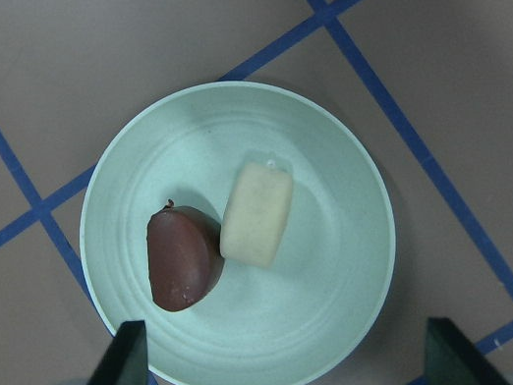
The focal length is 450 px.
[INFO] forward fingertip travel left to the mint-green plate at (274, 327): 14cm
